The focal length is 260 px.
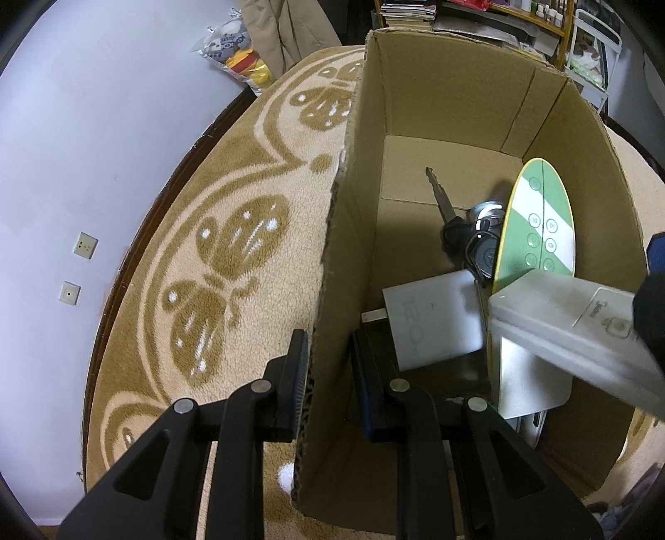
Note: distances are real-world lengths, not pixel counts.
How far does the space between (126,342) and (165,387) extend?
0.10 metres

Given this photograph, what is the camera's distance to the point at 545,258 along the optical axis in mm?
106

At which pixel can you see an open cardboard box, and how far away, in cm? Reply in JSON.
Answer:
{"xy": [457, 83], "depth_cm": 12.7}

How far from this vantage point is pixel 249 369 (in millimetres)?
187

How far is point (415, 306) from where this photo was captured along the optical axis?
0.453 ft

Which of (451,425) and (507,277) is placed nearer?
(451,425)

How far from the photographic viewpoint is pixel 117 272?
80.3cm

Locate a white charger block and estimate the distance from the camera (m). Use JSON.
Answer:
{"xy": [432, 320], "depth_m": 0.133}

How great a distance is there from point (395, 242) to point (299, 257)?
76 mm

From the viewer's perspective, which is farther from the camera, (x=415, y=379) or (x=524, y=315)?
(x=415, y=379)

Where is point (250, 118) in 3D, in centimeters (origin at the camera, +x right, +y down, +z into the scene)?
(-11.0, -21.4, 30.1)

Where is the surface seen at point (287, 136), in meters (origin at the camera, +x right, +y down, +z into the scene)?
(-0.047, -0.152, 0.259)

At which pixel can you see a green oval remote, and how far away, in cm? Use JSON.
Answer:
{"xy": [540, 224], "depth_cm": 10.8}

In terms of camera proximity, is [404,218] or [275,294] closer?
[404,218]

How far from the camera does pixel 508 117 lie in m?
0.14

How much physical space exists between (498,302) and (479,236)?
54mm

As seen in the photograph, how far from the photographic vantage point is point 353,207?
0.10 metres

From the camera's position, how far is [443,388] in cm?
14.3

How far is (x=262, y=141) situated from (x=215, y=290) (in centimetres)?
18.0

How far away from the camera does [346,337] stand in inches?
4.36
